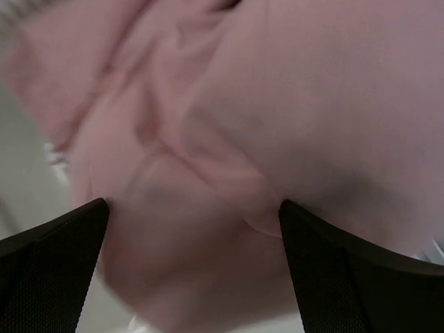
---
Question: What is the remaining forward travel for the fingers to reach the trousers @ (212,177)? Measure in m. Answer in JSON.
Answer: {"answer_m": 0.006}

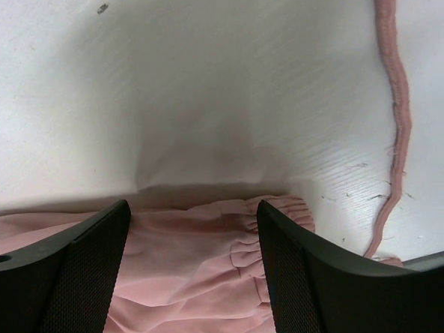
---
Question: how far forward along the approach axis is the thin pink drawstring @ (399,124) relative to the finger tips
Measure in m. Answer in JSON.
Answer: {"answer_m": 0.021}

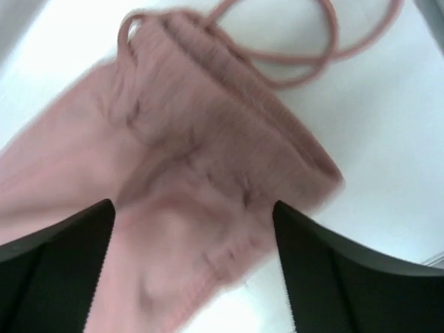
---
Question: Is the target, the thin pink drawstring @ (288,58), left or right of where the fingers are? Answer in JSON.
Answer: {"answer": "right"}

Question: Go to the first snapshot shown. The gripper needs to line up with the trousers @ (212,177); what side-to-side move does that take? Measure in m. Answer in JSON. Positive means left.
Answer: {"left_m": -0.010}

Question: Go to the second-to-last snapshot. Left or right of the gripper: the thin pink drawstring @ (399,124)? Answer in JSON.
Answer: {"answer": "right"}

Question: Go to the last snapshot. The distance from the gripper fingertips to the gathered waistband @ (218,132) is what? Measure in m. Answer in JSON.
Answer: {"answer_m": 0.055}

